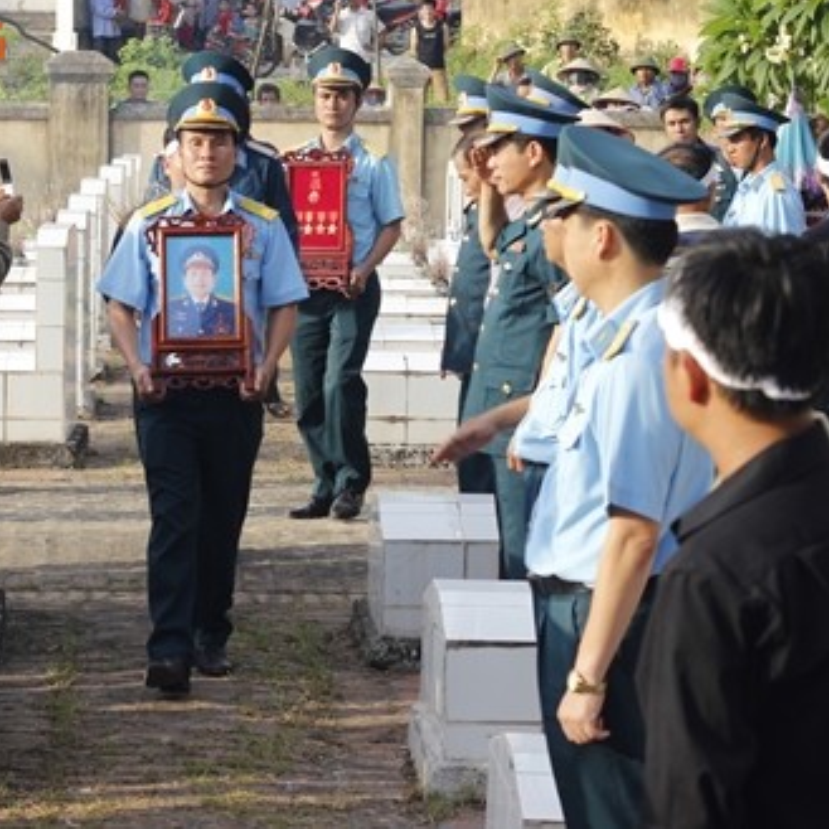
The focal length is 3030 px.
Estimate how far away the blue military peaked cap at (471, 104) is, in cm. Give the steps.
Endpoints: (469, 75), (466, 133)
Real size ≈ 25.2 cm
Apparent size = √((469 − 466)² + (133 − 75)²) = 58 px
Distance from the camera = focal length × real size ÷ apparent size = 3030 × 25.2 ÷ 58 = 1316.5 cm
